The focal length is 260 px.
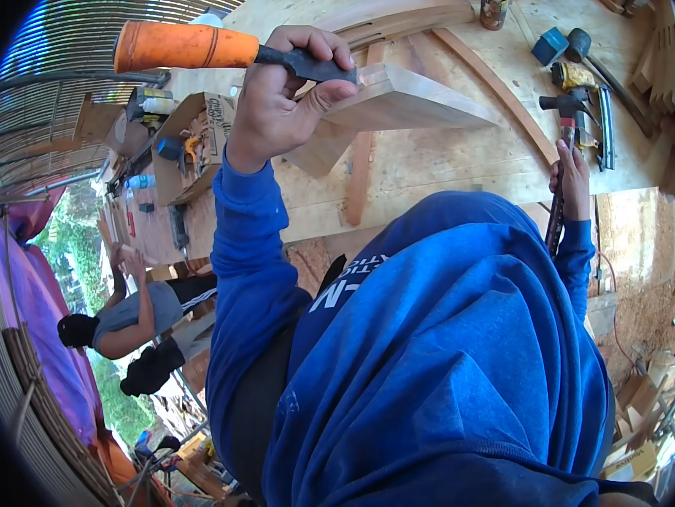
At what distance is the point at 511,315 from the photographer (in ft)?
0.518

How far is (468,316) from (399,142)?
0.487 meters

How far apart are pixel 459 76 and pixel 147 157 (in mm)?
1543

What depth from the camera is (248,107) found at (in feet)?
0.523

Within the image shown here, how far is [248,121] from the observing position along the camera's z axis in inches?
6.76

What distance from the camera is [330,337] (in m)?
0.194

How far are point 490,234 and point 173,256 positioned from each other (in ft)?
4.096

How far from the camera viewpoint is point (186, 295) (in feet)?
4.132

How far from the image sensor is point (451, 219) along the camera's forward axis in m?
0.290

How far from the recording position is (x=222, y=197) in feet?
0.875

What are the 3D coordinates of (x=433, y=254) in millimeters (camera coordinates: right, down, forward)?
(86, 1, 222)

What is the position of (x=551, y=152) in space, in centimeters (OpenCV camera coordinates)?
(43.9, -20.5, 36.7)

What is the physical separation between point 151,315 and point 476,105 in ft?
4.883

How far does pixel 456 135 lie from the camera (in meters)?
0.483

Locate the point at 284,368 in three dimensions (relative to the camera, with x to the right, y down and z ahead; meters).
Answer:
(-0.046, 0.098, 0.203)

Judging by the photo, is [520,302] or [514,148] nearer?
[520,302]

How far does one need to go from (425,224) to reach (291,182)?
488mm

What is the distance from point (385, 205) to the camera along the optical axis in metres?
0.602

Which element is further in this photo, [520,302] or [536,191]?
[536,191]

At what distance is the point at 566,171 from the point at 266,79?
425mm
